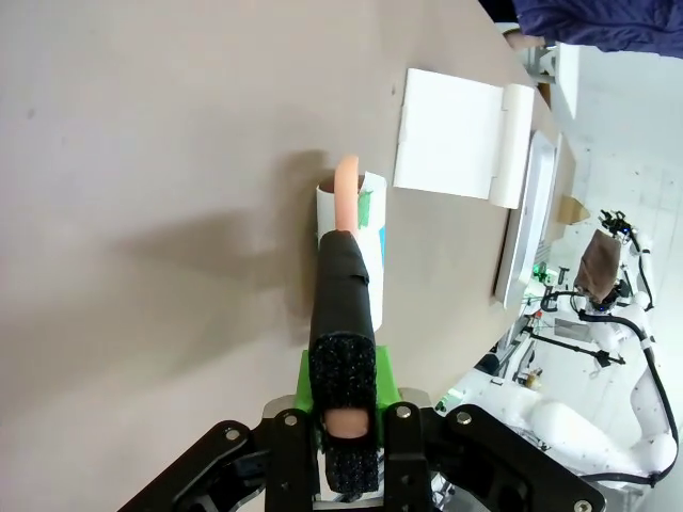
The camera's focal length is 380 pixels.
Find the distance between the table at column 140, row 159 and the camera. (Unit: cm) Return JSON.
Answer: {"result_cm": 15}
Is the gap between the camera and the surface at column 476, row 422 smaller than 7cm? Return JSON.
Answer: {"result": false}
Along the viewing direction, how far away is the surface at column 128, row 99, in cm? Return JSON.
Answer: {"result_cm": 13}
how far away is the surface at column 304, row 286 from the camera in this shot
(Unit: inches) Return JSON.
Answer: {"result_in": 10}
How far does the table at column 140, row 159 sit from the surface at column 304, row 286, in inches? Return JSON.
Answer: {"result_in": 6}
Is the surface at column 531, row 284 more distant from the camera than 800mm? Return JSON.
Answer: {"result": true}
